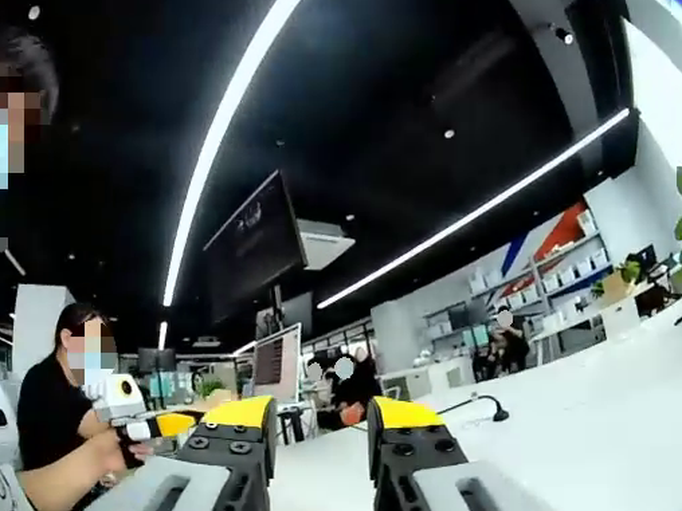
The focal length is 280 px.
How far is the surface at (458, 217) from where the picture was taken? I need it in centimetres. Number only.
406

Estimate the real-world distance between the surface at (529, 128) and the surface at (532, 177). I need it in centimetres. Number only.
69

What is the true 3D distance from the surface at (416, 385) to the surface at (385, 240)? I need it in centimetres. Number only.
218

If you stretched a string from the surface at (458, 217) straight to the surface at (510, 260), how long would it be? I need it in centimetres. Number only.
167

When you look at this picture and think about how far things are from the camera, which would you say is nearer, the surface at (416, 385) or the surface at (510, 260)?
surface at (416, 385)

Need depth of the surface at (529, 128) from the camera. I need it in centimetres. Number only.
252

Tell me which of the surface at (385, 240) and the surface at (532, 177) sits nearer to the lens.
surface at (532, 177)

